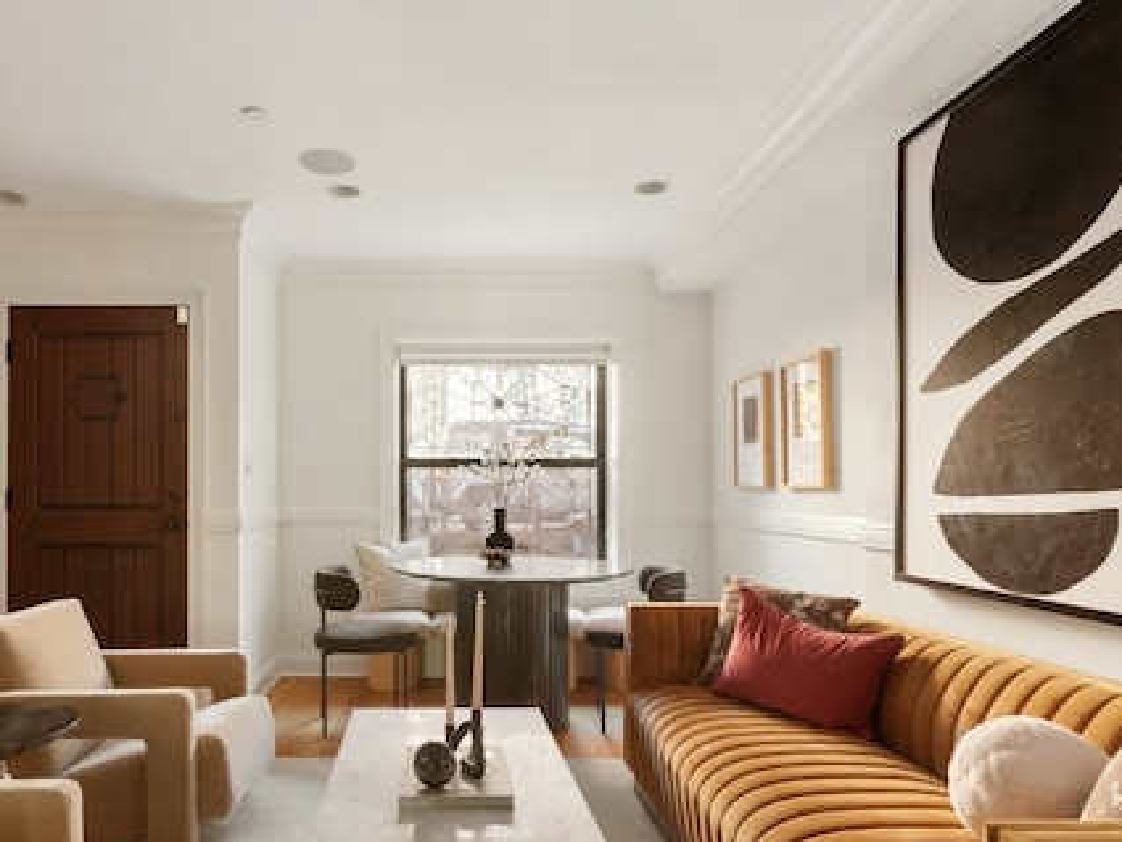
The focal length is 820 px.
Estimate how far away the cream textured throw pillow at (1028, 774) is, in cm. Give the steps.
Endpoints: (946, 769), (1104, 769)
Real span ≈ 30.7 cm
Span in the image = 1104 - 946 = 158 px
Depth = focal length × real span / span in the image = 820 × 30.7 / 158 = 159.3 cm
